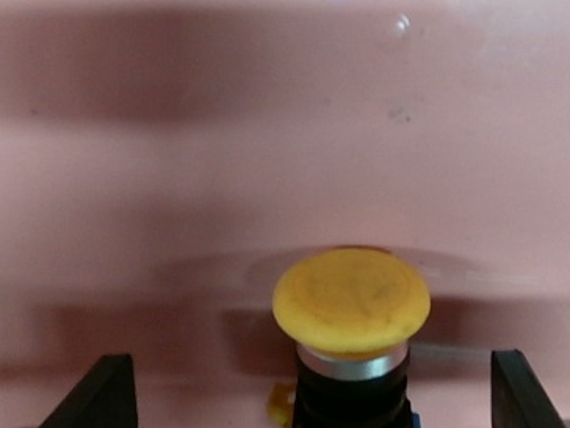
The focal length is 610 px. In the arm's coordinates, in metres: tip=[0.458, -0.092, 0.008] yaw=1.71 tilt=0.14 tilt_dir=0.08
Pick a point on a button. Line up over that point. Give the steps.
Button: pixel (353, 311)
Spot straight below the gripper: (314, 367)
Offset right in the image: about 0.012 m
Offset up in the image: about 0.027 m
Image right, in the arm's axes = (cos(yaw), sin(yaw)) = (cos(1.71), sin(1.71)) = (-0.139, 0.990)
Image up, in the arm's axes = (-sin(yaw), cos(yaw)) = (-0.990, -0.139)
Move = offset right * image right + offset up * image up = 0.012 * (-0.139, 0.990) + 0.027 * (-0.990, -0.139) = (-0.028, 0.008) m
Goal = tip + move = (0.458, -0.092) + (-0.028, 0.008) = (0.430, -0.084) m
Distance to move = sqrt((-0.028)^2 + 0.008^2) = 0.029 m
Lined up before moving (within 0.02 m)? 0.029 >= 0.02, so no
